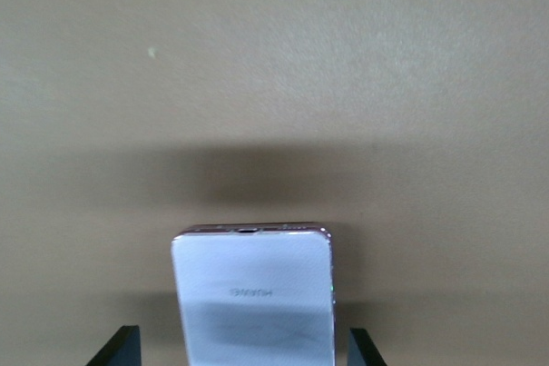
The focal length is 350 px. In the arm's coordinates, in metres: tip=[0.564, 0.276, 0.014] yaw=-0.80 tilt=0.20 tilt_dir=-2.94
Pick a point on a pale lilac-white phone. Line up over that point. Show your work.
Pale lilac-white phone: at (253, 308)
Spot straight below the gripper: (247, 326)
Gap right in the picture ≈ 0.003 m
Gap up in the picture ≈ 0.009 m
Picture right, in the arm's axes = (cos(yaw), sin(yaw)) = (cos(-0.80), sin(-0.80)) = (0.697, -0.717)
Picture up, in the arm's axes = (-sin(yaw), cos(yaw)) = (0.717, 0.697)
Move = gap right * picture right + gap up * picture up = 0.003 * (0.697, -0.717) + 0.009 * (0.717, 0.697) = (0.009, 0.004) m
New position = tip + move = (0.564, 0.276) + (0.009, 0.004) = (0.573, 0.280) m
Distance to move = sqrt(0.009^2 + 0.004^2) = 0.010 m
Already lined up (within 0.02 m)? 0.010 < 0.02, so yes
